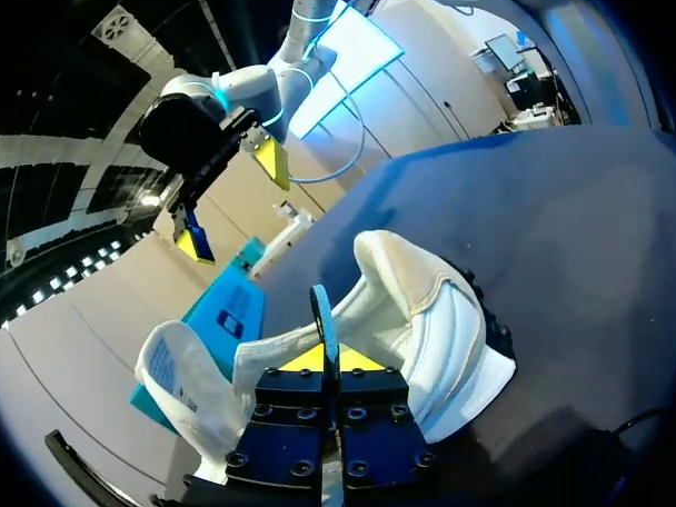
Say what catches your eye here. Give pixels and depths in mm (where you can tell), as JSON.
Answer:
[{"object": "shoe", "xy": [429, 318], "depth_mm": 93}, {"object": "insole", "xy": [321, 322]}]

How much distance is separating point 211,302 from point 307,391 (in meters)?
0.392

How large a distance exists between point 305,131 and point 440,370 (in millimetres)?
1842

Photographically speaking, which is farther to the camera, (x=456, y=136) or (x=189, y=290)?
(x=189, y=290)

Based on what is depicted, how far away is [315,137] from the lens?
1.842 meters

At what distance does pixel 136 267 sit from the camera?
1.760 meters

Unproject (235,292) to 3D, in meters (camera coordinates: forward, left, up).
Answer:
(0.501, 0.237, -0.091)

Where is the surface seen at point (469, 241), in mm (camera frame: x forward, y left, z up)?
(231, -145, 13)

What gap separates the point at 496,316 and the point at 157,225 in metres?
2.953

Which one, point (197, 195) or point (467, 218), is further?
point (467, 218)

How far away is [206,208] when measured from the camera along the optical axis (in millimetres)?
2061

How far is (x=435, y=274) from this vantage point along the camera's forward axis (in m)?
0.103

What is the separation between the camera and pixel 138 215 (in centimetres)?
468.0

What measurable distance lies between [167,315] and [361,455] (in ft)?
8.177

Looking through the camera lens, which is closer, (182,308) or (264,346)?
(264,346)

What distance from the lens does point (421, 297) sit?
9.6 cm

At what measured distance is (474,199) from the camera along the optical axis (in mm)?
278

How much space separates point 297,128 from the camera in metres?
1.609
